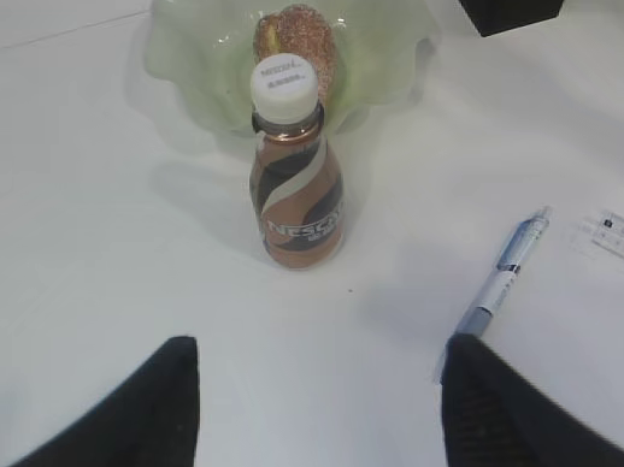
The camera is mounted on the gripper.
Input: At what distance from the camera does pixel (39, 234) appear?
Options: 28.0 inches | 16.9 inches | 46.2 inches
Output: 16.9 inches
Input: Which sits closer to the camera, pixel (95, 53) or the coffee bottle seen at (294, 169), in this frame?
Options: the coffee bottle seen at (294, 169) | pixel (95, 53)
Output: the coffee bottle seen at (294, 169)
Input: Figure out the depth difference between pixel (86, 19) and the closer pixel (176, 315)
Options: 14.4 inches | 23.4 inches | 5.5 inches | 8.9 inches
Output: 5.5 inches
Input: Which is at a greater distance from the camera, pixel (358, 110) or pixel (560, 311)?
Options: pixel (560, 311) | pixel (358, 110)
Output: pixel (358, 110)
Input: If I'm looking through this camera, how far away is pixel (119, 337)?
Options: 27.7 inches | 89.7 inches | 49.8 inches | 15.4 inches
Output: 15.4 inches
